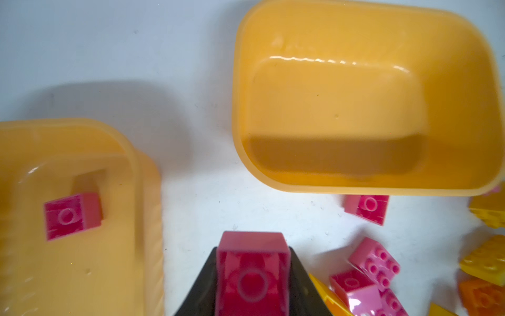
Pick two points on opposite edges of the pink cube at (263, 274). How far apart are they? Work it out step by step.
Real size ≈ 3.0 cm
Opposite edges: (217, 273), (289, 275)
Apparent size = √((289 - 217)² + (275 - 273)²) = 72 px
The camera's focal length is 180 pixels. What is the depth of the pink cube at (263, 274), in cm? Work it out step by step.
Distance = focal length · real size / apparent size = 180 · 3.0 / 72 = 7.5 cm
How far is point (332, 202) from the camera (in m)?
0.203
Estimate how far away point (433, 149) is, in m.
0.207
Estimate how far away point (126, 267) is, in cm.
17.5
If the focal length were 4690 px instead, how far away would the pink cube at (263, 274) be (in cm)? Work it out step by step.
Distance = focal length · real size / apparent size = 4690 · 3.0 / 72 = 195.4 cm
